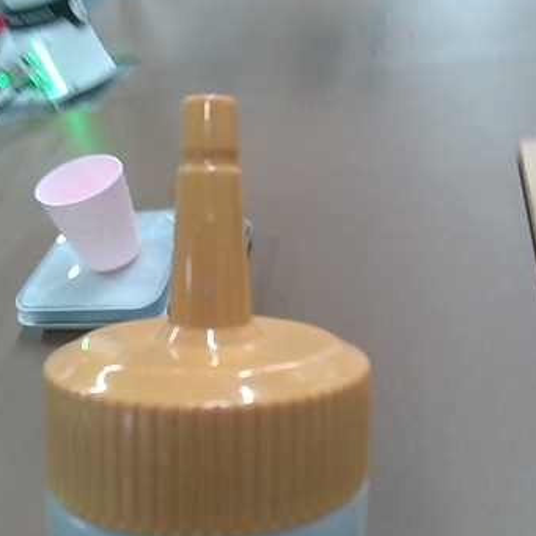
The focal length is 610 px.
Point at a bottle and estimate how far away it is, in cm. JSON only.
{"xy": [209, 423], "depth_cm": 8.0}
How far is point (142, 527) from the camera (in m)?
0.08
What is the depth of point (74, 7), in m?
0.97
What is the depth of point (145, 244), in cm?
57.4
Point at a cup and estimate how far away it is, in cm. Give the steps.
Location: (69, 187)
Edge pixels: (73, 159), (102, 270)
Size in the image = √((102 - 73)² + (270 - 159)²) = 115 px
True size ≈ 10.4 cm
Distance = focal length × true size / size in the image = 610 × 10.4 / 115 = 55.2 cm
